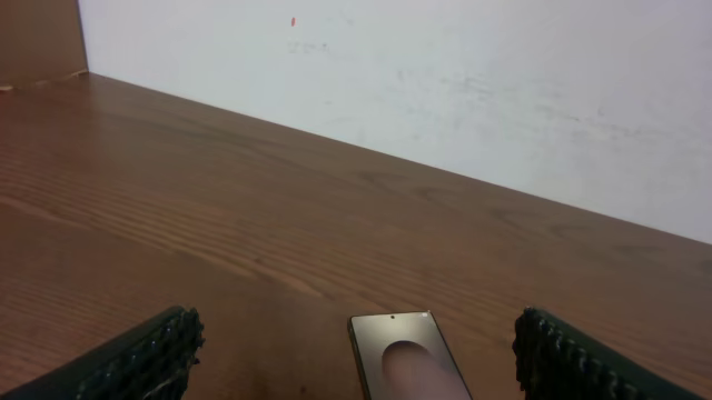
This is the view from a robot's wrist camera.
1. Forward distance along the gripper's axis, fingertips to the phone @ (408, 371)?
0.113 meters
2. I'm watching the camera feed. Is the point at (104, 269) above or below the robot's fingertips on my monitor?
above
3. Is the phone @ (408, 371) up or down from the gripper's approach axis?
down
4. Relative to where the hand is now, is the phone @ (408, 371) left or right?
right
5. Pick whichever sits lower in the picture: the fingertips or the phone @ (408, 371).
the phone @ (408, 371)
